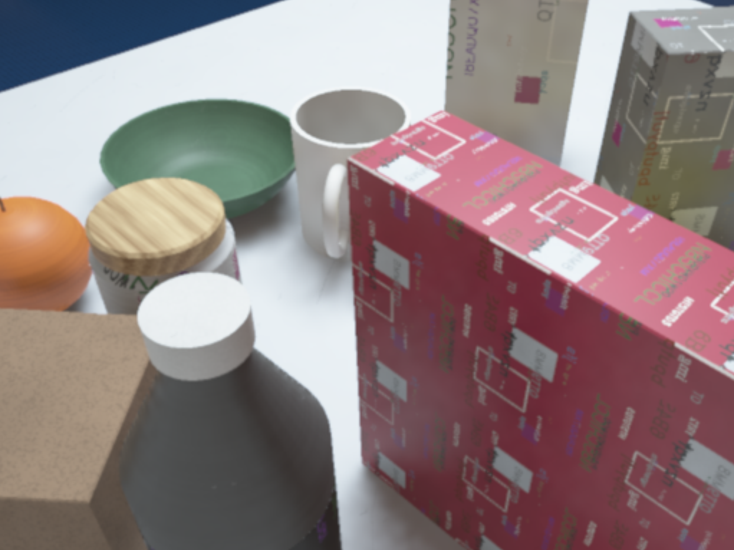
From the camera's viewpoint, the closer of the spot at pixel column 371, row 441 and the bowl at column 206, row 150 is the spot at pixel column 371, row 441.
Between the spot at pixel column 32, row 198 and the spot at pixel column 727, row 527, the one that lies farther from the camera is the spot at pixel column 32, row 198.
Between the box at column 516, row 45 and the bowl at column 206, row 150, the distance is 26.5 centimeters.
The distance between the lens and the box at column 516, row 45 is 54.9 centimeters.
